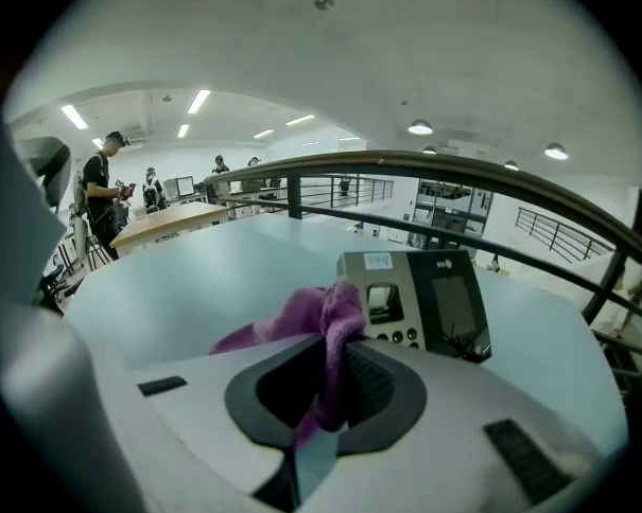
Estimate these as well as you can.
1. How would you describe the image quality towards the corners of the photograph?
The corners are darkened to black by the wide-angle lens.
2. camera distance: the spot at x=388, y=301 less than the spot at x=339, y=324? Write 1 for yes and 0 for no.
0
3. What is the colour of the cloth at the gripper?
Purple
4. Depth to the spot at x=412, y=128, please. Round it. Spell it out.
Two hundred forty-six centimetres
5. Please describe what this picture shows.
A gripper holds a piece of cloth over a pale table beside a device with a screen and buttons, with a curved railing and several people in a bright indoor space behind.
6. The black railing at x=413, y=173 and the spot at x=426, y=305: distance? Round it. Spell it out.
Forty-five centimetres
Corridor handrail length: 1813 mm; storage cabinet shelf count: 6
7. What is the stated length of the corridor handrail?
1813 mm
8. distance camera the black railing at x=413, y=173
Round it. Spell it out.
Forty-one centimetres
